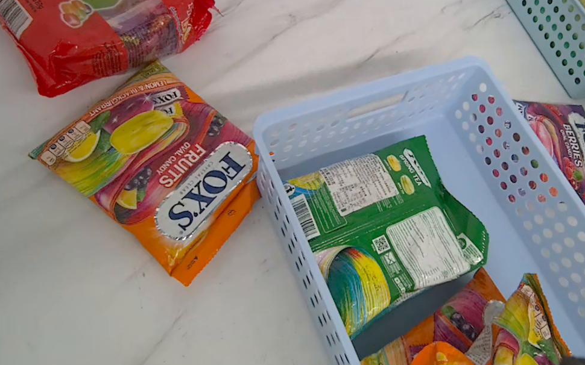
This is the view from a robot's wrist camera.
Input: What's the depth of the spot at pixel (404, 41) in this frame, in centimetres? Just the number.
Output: 50.1
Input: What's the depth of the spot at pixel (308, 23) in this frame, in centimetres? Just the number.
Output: 47.9
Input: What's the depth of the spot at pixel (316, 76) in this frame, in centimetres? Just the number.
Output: 45.2
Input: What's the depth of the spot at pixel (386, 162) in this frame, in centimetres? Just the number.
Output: 37.0
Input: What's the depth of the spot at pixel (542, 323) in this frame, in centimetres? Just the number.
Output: 31.1
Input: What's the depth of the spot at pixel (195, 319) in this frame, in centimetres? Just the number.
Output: 32.9
